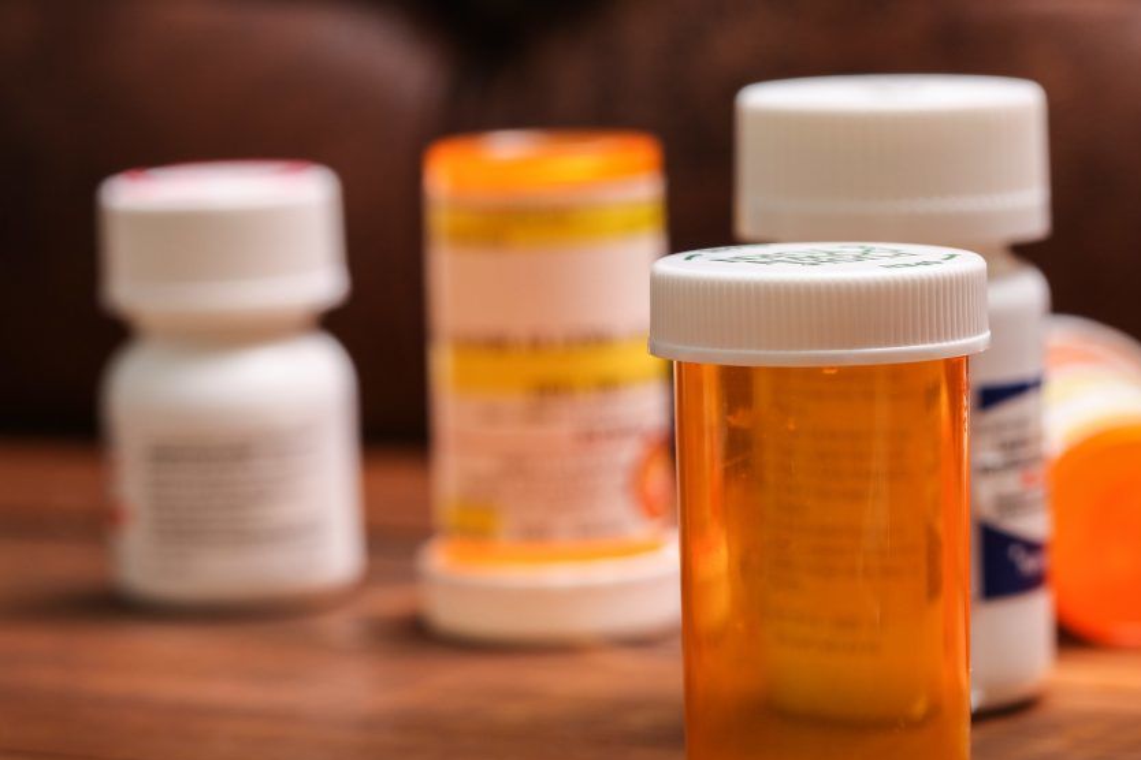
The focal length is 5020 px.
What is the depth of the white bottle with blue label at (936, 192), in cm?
64.5
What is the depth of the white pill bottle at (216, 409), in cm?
71.1
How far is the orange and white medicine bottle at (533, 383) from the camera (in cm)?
69.3
